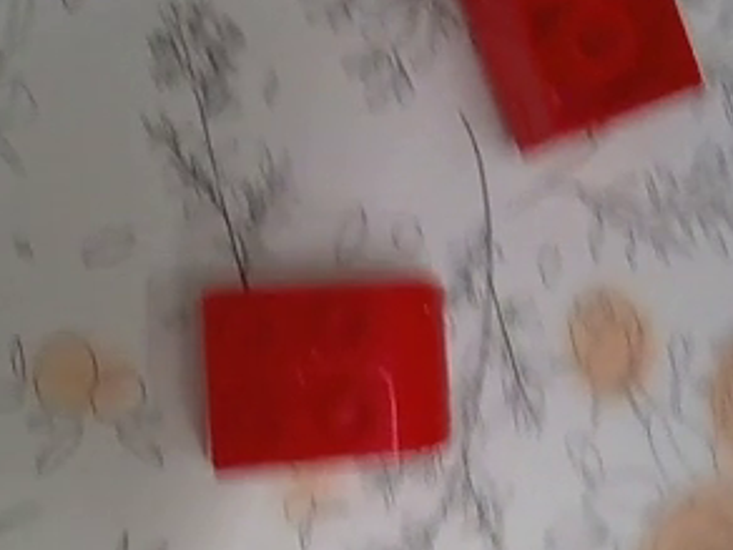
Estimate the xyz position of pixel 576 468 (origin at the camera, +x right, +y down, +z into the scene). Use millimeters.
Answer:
(43, 40, 199)

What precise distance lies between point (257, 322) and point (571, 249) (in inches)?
2.78

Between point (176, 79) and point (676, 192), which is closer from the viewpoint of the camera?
point (176, 79)

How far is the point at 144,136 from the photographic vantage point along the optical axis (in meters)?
0.181

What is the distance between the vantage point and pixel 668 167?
0.680ft

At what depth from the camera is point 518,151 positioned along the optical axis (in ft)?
0.653

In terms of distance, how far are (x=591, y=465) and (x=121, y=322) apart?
98 mm

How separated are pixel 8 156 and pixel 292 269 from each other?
5.5 centimetres

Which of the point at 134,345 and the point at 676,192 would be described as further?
the point at 676,192

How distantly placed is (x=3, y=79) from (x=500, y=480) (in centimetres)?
12.1

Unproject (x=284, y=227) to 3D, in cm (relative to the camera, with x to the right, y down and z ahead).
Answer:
(-1.6, -0.9, 18.7)

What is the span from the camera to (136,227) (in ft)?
0.591

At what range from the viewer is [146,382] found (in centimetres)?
17.9

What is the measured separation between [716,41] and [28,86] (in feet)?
0.463

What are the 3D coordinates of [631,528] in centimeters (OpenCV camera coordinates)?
(5.5, 5.3, 20.1)

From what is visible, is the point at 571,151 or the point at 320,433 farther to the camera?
the point at 571,151

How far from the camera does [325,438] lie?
0.555 feet

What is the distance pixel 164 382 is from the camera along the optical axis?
180mm

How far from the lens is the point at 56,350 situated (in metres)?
0.175

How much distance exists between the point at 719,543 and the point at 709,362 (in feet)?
0.127

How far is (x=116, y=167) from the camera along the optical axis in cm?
18.0
